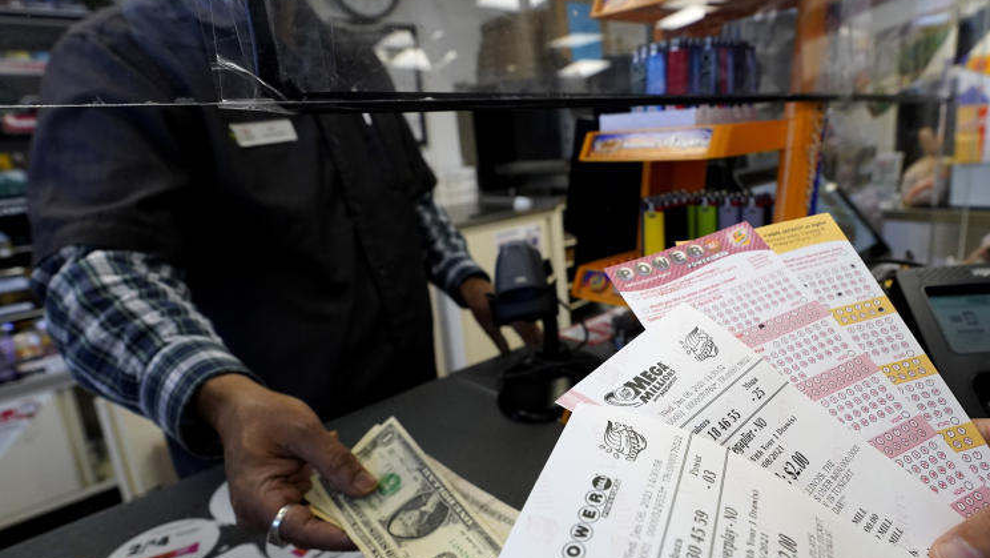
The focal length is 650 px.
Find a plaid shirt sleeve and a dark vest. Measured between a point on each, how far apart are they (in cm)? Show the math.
Plaid shirt sleeve: pixel (135, 334), depth ≈ 50.8 cm
Dark vest: pixel (241, 208), depth ≈ 64.3 cm
Difference across the image ≈ 11.0 cm
Depth difference = 64.3 - 50.8 = 13.5 cm
Total distance = √(difference across the image² + depth difference²) = √(11.0² + 13.5²) = 17.4 cm
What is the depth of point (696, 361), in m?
0.30
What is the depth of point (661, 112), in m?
0.54
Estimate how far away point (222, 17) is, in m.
0.35
